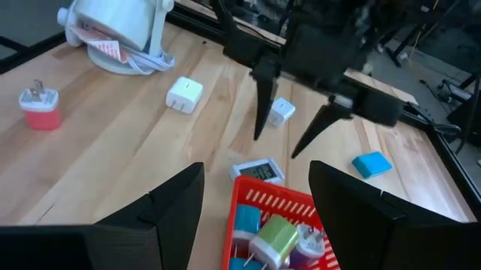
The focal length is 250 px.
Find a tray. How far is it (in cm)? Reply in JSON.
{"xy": [262, 202], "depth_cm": 24.9}
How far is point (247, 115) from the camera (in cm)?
39.8
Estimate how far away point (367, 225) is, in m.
0.067
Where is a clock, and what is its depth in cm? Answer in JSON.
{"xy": [258, 170], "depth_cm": 30.4}
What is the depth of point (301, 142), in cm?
27.0
